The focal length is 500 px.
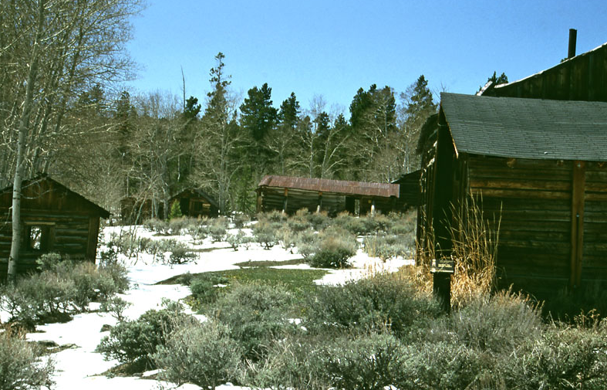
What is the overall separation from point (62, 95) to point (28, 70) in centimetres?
369

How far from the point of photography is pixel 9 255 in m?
12.8

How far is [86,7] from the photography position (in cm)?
1368

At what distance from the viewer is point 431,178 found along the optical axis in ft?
42.9

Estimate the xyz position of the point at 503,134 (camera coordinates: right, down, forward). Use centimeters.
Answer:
(379, -114, 947)

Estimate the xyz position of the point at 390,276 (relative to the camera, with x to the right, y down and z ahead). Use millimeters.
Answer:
(1161, 1091, 6622)

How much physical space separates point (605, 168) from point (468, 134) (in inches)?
100

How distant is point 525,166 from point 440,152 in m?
2.03

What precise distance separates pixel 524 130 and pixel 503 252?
2578mm

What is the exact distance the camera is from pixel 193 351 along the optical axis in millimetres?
4441

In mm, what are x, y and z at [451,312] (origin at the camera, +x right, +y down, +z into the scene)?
(1903, 1508, 6387)

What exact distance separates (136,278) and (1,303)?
16.8 ft

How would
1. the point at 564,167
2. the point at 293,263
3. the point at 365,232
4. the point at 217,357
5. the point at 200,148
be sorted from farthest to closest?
the point at 200,148
the point at 365,232
the point at 293,263
the point at 564,167
the point at 217,357

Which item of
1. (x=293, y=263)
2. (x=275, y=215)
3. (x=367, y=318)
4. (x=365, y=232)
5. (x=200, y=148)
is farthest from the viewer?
(x=200, y=148)

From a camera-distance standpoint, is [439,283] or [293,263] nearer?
[439,283]

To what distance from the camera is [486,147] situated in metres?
8.55

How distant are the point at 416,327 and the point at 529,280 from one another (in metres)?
4.24

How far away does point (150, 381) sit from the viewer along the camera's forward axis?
5.59 m

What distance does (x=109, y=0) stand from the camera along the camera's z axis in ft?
49.6

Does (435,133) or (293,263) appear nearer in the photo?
(435,133)

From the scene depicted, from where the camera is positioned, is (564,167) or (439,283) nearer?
(439,283)

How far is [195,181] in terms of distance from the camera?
1894 inches

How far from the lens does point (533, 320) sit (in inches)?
226
